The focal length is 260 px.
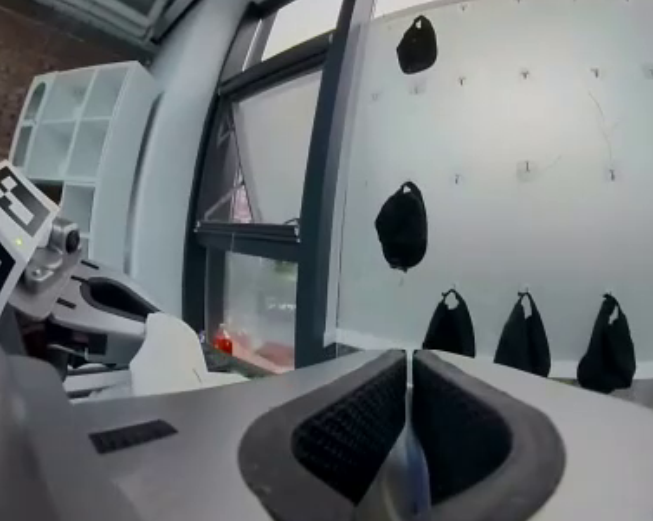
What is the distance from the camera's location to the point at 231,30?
4.293ft

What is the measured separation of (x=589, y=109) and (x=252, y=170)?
4.534 ft

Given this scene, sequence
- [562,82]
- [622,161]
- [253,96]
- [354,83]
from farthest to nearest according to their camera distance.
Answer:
[253,96] → [354,83] → [562,82] → [622,161]

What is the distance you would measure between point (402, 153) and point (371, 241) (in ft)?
0.95

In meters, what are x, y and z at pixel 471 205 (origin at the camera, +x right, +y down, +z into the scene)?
(0.373, -0.141, 0.595)

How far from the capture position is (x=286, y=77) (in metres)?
1.09

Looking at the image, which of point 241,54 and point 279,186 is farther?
point 241,54

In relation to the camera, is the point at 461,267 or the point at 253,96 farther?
the point at 253,96

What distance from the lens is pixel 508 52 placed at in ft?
1.60

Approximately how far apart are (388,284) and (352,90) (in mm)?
694

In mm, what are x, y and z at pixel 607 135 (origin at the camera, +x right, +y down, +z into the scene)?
(660, -293, 346)

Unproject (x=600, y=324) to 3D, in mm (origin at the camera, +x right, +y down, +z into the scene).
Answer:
(600, 179, 386)

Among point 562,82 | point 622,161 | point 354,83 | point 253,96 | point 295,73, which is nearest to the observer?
point 622,161

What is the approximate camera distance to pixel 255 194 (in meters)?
1.27

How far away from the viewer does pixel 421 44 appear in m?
0.66

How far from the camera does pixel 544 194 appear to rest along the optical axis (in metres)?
0.47

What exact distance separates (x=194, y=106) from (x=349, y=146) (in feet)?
3.42

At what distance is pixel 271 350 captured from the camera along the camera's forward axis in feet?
4.10

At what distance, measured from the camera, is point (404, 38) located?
70.3 cm

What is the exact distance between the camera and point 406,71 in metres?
0.71

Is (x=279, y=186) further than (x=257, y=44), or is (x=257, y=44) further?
(x=257, y=44)

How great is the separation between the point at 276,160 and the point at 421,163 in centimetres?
72.1

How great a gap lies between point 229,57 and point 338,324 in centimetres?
160.8
